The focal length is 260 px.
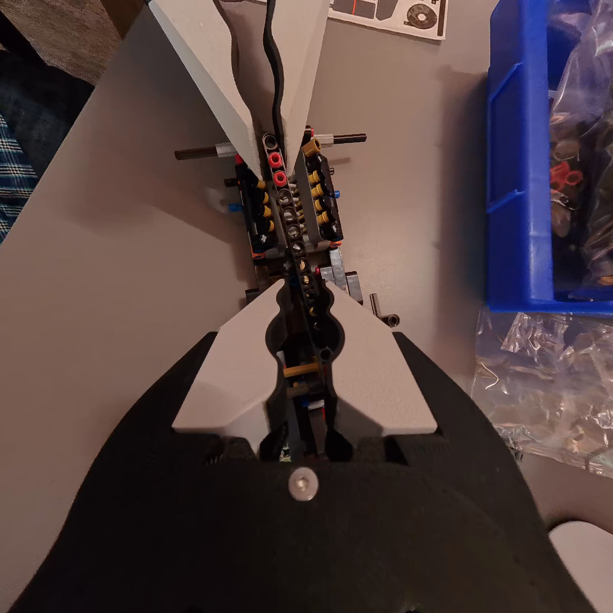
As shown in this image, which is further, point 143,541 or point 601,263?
point 601,263

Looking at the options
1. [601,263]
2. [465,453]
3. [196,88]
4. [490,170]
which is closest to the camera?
[465,453]

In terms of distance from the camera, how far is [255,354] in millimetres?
84

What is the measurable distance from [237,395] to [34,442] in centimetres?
17.4

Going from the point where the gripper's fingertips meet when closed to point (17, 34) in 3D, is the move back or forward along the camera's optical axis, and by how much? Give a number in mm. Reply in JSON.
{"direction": "forward", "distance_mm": 242}

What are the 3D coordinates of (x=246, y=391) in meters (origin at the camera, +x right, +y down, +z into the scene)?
(-0.017, 0.024, 0.072)

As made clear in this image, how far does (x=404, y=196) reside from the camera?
0.612 ft

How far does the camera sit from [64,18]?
3.291 ft

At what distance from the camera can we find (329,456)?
151 mm

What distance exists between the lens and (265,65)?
0.190 m

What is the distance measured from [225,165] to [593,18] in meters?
0.221

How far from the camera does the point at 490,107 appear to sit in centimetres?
16.5

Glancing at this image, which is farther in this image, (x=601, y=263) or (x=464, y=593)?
(x=601, y=263)

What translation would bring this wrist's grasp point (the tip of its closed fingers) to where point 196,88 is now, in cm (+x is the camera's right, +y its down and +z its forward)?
(-8.0, -14.1, 3.2)

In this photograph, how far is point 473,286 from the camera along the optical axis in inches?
7.19

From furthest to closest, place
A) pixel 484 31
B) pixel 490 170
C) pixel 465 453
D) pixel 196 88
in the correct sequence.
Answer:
pixel 484 31, pixel 196 88, pixel 490 170, pixel 465 453

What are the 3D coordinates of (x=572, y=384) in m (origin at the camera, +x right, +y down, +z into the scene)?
(0.177, 0.052, 0.170)

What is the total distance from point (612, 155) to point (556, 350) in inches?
4.58

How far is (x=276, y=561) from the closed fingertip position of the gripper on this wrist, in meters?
0.125

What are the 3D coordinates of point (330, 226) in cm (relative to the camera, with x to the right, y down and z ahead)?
(1.3, -4.4, 14.2)

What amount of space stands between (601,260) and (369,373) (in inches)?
6.14

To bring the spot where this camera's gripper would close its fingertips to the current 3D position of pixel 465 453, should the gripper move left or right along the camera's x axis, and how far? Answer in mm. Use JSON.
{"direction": "right", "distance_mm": 35}

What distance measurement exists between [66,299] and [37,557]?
5.86 inches

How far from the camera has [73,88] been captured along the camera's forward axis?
0.261 m

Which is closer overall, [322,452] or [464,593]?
[464,593]

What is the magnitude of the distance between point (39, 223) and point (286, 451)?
21.5 cm

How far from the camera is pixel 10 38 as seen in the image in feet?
1.275
